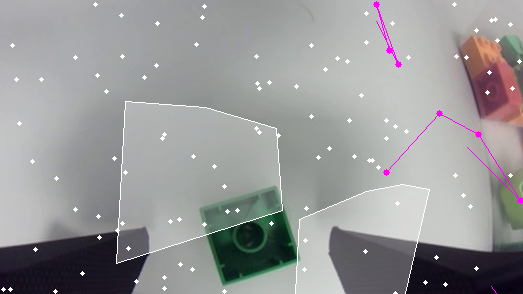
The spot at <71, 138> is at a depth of 13.2 cm.
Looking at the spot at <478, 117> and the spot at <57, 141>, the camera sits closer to the spot at <57, 141>.
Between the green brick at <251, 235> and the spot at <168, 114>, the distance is 7.2 cm.
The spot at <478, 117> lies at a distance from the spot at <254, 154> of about 16.7 cm.
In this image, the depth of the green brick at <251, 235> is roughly 11.4 cm.
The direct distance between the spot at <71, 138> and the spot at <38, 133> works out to 2.5 cm.
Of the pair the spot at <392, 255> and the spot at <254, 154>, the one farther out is the spot at <254, 154>.
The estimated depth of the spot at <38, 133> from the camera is 12.9 cm.
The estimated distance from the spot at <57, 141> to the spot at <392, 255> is 15.8 cm.
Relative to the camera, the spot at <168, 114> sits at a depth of 14.2 cm.
